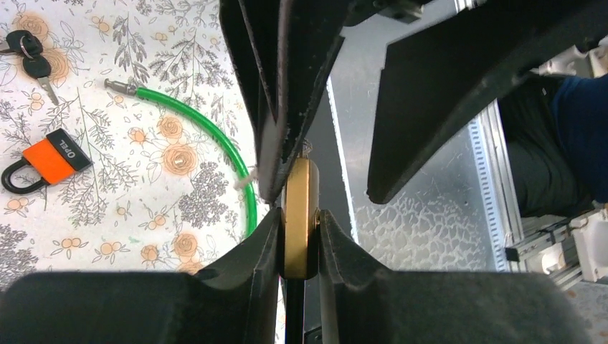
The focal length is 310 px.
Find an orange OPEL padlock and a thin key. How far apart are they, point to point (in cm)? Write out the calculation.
Orange OPEL padlock: pixel (56, 157), depth ≈ 31.0 cm
Thin key: pixel (21, 43), depth ≈ 31.2 cm
Offset across the image ≈ 12.2 cm
Depth offset = 31.2 − 31.0 = 0.2 cm
Distance = √(offset across the image² + depth offset²) = √(12.2² + 0.2²) = 12.2 cm
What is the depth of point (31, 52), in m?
0.322
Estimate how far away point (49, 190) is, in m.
0.321
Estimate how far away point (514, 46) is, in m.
0.091
